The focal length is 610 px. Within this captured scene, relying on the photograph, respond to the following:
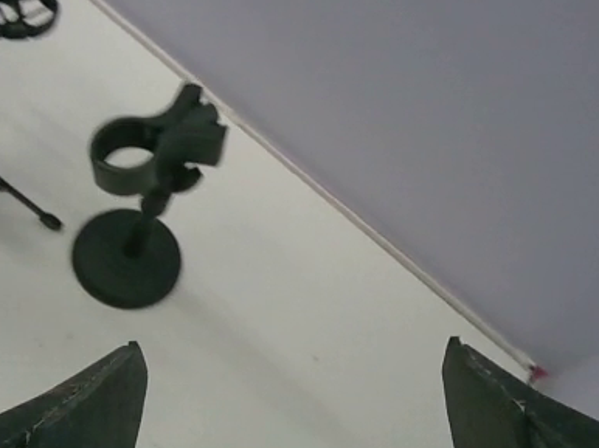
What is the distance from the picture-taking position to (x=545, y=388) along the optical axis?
2.648 feet

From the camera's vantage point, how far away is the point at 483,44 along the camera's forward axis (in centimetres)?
59.3

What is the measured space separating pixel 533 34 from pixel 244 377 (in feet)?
1.420

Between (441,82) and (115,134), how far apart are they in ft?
1.149

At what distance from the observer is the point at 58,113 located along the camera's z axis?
681 mm

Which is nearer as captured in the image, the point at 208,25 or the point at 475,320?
the point at 208,25

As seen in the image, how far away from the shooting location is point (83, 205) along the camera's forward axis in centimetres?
64.0

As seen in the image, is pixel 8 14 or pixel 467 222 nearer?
pixel 8 14

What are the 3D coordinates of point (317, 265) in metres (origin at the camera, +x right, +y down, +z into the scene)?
(0.022, 0.051, 0.733)

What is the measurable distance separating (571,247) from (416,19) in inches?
12.13

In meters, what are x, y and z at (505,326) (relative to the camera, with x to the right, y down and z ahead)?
(0.280, 0.139, 0.812)

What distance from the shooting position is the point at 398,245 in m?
0.805

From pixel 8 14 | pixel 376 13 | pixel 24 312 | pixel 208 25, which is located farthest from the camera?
pixel 208 25

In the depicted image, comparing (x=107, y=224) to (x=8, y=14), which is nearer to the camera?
(x=8, y=14)

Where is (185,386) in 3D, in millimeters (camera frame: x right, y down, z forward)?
(-112, 160, 591)

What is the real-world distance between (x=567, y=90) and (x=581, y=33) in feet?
0.184

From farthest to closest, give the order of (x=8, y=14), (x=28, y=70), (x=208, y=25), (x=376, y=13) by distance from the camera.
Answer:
(x=208, y=25), (x=28, y=70), (x=376, y=13), (x=8, y=14)

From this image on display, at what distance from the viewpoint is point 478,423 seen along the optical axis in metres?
0.110

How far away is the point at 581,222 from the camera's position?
0.659 m

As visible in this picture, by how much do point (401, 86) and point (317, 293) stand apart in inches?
9.88

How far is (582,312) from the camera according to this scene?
28.92 inches

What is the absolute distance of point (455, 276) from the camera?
0.801 meters

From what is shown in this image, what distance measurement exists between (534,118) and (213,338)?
15.59 inches
